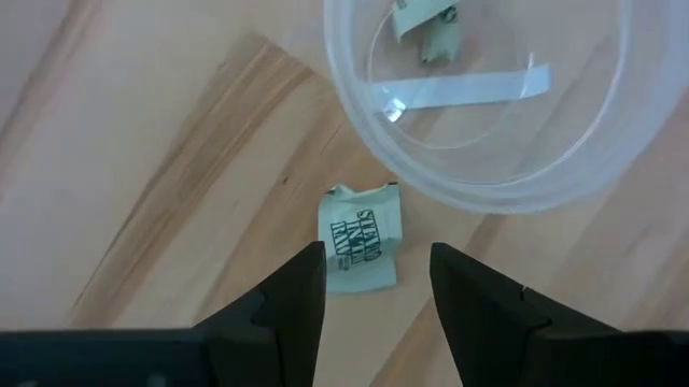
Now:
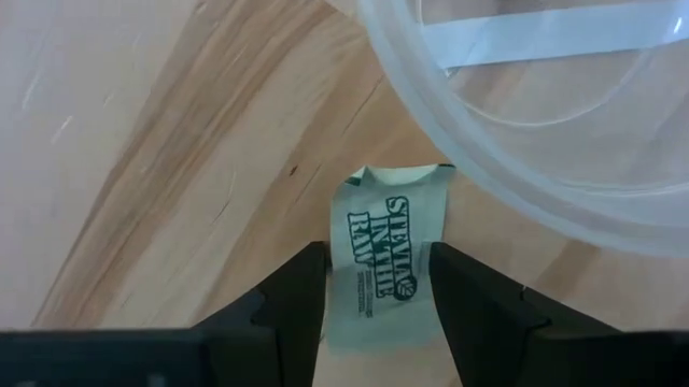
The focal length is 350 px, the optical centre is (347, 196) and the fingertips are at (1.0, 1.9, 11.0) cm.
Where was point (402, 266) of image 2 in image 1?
[373, 252]
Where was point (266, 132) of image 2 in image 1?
[266, 153]
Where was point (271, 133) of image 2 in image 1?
[270, 154]
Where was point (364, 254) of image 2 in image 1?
[343, 247]
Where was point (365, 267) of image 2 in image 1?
[344, 256]
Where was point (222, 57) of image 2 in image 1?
[236, 100]
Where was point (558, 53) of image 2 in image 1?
[461, 102]
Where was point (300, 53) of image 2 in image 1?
[291, 99]
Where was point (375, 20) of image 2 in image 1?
[340, 82]
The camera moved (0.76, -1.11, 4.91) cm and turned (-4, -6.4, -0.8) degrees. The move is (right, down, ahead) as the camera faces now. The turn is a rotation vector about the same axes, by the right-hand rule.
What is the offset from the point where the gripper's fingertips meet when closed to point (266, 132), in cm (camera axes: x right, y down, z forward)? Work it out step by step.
Same point in image 1: (266, 153)
Lens distortion: small
Without the rotation = (266, 153) rotated by (4, 6.4, 0.8) degrees = (306, 128)
Shift in x = 306 - 266 = 40 px
Pixels from centre = 306 - 347 = -41 px
Depth = (focal length * move right - pixels from centre * move ahead) / shift = (350 * 0.76 - (-41) * 4.91) / 40 = (266 - (-201.31)) / 40 = 467.31 / 40 = 11.7 cm
Right of the camera = (x - centre x) * depth / focal length = (266 - 347) * 11.7 / 350 = -2.7 cm
Down from the camera = (y - centre y) * depth / focal length = (132 - 196) * 11.7 / 350 = -2.1 cm
From the fingertips = (right, down, depth) - fingertips = (-2.7, -2.1, 11.7) - (1.0, 1.9, 11.0) = (-3.7, -4.0, 0.7) cm
Between the fingers? no
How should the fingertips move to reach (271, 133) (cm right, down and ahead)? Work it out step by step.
Same point in image 1: (270, 154)
Lens distortion: small
Without the rotation = (270, 154) rotated by (4, 6.4, 0.8) degrees = (310, 129)
Shift in x = 310 - 271 = 39 px
Pixels from centre = 310 - 347 = -37 px
Depth = (focal length * move right - pixels from centre * move ahead) / shift = (350 * 0.76 - (-37) * 4.91) / 39 = (266 - (-181.67)) / 39 = 447.67 / 39 = 11.5 cm
Right of the camera = (x - centre x) * depth / focal length = (271 - 347) * 11.5 / 350 = -2.5 cm
Down from the camera = (y - centre y) * depth / focal length = (133 - 196) * 11.5 / 350 = -2.1 cm
From the fingertips = (right, down, depth) - fingertips = (-2.5, -2.1, 11.5) - (1.0, 1.9, 11.0) = (-3.5, -4.0, 0.5) cm
Between the fingers? no
